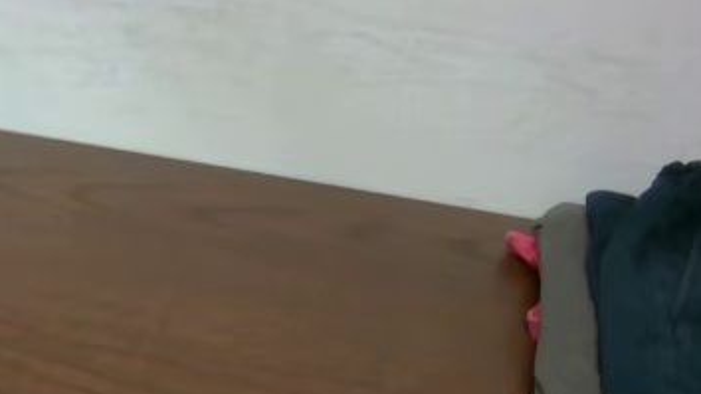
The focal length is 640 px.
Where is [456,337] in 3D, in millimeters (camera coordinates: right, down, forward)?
(68, 93, 434)

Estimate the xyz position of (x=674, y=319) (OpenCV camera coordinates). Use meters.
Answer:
(0.188, 0.074, 0.408)

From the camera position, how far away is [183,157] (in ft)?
2.028

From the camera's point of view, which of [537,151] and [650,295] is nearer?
[650,295]

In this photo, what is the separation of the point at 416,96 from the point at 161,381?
349mm

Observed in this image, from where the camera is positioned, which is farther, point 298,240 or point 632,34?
point 632,34

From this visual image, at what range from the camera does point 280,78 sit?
58.4cm

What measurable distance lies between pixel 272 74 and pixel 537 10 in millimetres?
221

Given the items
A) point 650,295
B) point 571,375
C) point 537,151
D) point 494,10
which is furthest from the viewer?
point 537,151

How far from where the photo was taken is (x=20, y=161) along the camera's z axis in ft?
1.827

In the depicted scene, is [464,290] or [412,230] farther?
[412,230]

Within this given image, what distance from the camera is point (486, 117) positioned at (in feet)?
1.942

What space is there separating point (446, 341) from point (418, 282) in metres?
0.069

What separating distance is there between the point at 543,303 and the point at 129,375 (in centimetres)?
26.9

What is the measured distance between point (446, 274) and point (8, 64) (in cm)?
45.0

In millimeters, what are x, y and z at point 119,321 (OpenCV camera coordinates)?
(-143, 77, 379)

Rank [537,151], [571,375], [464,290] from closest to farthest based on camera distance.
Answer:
[571,375], [464,290], [537,151]

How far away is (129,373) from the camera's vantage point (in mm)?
341

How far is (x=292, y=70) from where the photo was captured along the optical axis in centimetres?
58.0

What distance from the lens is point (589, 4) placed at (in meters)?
0.553

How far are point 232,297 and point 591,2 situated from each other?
0.365 m

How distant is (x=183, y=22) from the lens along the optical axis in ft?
1.859

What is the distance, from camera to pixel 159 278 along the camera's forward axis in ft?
1.413
